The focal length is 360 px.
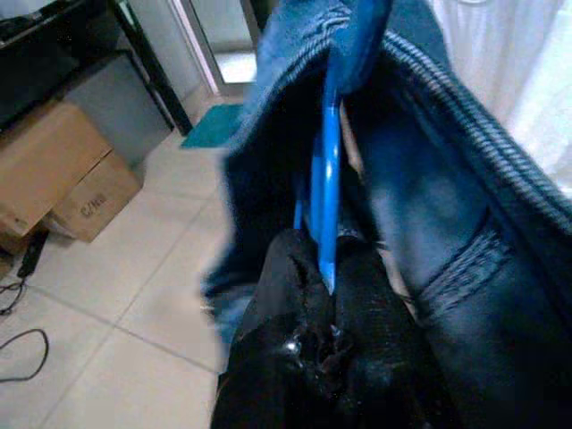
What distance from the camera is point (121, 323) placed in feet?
3.509

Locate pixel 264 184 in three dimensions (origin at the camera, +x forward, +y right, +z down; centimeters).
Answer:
(10.9, -0.6, -0.8)

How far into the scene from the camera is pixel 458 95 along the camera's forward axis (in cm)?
6.5

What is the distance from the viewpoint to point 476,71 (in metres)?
0.425

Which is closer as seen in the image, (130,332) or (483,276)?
(483,276)

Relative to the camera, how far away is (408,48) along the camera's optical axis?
0.067 m

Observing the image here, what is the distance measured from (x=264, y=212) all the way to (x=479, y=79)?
1.349ft

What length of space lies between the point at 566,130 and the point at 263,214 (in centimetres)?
39.7

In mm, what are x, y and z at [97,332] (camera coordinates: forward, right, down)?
(1075, -554, 364)

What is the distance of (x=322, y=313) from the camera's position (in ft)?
0.207

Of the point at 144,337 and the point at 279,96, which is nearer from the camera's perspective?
the point at 279,96

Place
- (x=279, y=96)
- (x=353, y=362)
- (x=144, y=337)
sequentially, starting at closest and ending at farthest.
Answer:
(x=353, y=362) → (x=279, y=96) → (x=144, y=337)

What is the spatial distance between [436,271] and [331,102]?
0.061 m

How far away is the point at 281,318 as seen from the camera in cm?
6.1

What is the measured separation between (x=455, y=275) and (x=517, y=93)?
1.138 ft

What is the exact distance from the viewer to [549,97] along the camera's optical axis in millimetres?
351

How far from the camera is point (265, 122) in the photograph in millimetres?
87

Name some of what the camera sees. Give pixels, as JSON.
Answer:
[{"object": "blue hanger bar", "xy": [328, 180]}]
